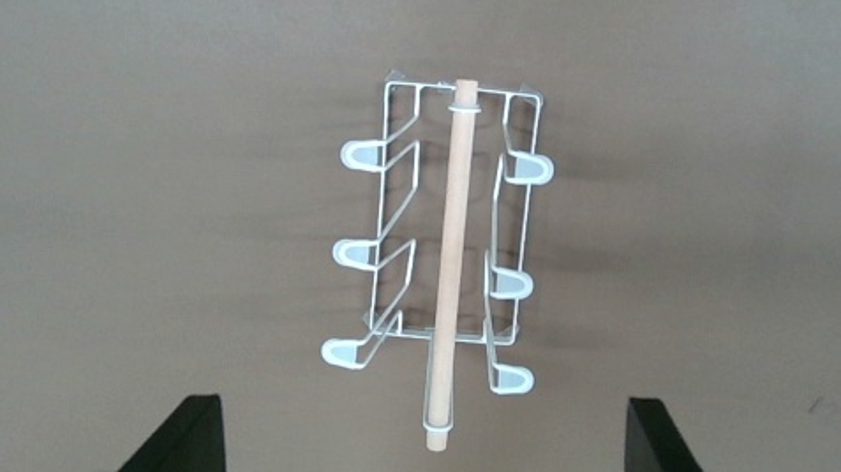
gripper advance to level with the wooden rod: 10.3in
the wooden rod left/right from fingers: right 0.3in
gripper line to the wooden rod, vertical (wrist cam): up 3.3in
